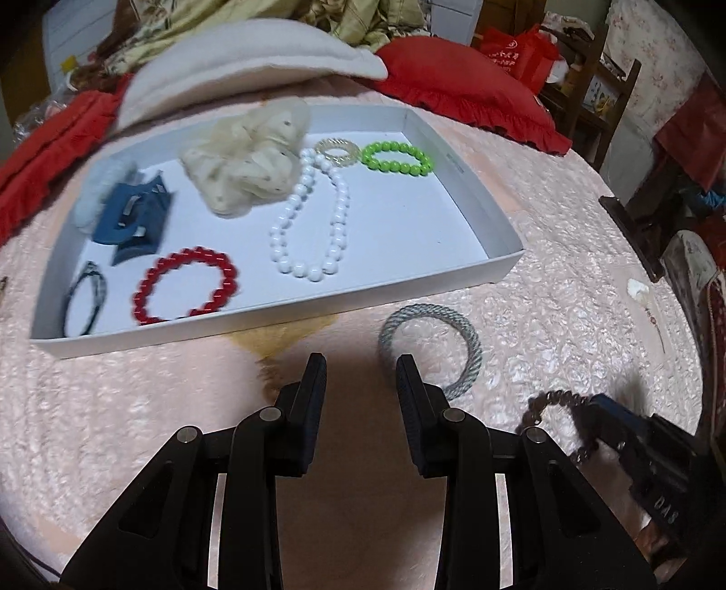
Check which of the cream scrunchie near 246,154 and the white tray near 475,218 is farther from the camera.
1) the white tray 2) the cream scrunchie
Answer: 1)
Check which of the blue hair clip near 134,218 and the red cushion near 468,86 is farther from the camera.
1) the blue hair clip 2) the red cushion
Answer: 2)
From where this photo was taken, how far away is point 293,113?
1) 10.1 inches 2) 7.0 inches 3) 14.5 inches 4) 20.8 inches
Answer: 2)
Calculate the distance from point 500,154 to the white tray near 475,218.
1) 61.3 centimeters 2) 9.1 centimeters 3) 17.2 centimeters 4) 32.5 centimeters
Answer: 3)
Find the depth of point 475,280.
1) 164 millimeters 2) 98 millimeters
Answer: 1)
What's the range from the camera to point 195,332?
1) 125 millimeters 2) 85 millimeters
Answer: 1)
